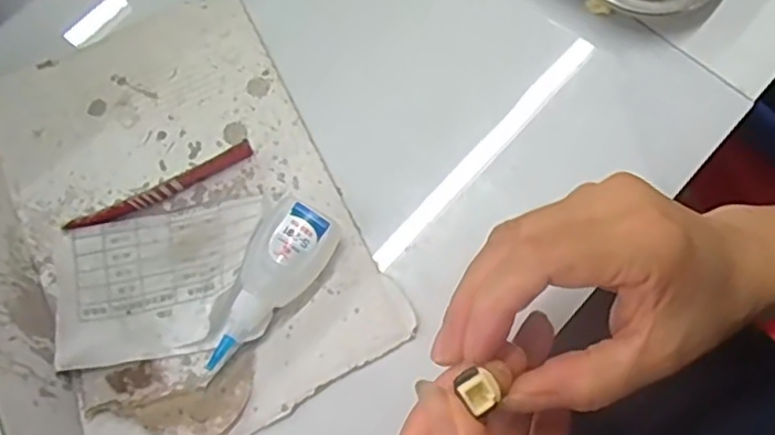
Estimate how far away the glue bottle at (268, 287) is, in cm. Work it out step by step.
Edge pixels: (316, 211), (209, 372)
Actual size across the view ≈ 9.4 cm
Size in pixels = √((316 - 209)² + (372 - 211)²) = 193 px
Focal length ≈ 690 px
Depth = focal length · actual size / size in pixels = 690 · 9.4 / 193 = 33.6 cm
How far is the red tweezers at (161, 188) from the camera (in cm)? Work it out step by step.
Edge pixels: (64, 230), (250, 144)
Actual size across the view ≈ 10.7 cm
Size in pixels = √((250 - 64)² + (230 - 144)²) = 205 px
Depth = focal length · actual size / size in pixels = 690 · 10.7 / 205 = 36.0 cm
